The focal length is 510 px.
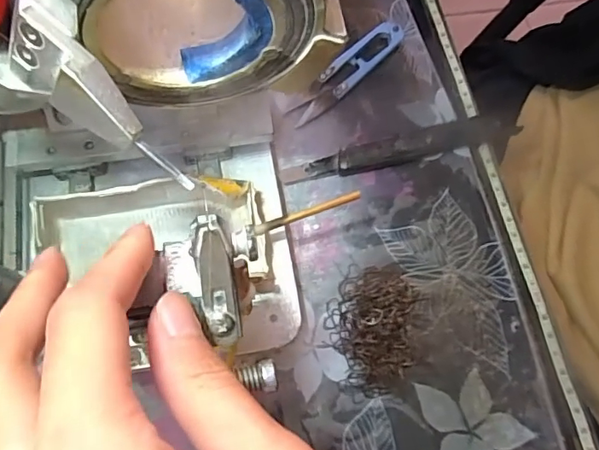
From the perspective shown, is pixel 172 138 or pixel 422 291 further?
pixel 422 291

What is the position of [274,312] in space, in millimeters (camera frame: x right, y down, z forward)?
(-14, 46, 273)

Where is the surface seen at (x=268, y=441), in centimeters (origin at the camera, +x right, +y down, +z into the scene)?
(-0.8, 4.9, 12.0)

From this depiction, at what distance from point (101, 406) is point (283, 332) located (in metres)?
0.17

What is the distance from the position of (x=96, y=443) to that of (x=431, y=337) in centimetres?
23.4

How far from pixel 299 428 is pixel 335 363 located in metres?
0.04

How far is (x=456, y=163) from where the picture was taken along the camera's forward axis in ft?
1.10

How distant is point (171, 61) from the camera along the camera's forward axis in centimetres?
20.0

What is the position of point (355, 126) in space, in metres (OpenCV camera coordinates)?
(0.036, -0.065, 0.335)

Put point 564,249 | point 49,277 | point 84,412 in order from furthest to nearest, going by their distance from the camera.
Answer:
1. point 564,249
2. point 49,277
3. point 84,412

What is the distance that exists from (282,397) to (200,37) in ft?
0.63

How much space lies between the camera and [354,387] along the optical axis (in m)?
0.29

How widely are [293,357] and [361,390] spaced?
40mm

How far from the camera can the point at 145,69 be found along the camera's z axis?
0.19m

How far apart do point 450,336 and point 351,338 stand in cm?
5.8

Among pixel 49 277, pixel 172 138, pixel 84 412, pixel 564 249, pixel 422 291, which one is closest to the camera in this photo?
pixel 84 412

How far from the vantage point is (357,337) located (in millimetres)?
293

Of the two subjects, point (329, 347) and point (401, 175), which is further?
point (401, 175)

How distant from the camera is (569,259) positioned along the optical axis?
417mm

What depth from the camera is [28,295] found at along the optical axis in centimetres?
14.7

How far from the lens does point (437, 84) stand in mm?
352

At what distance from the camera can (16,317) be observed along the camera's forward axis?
0.457 ft

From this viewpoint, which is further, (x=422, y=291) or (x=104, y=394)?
(x=422, y=291)
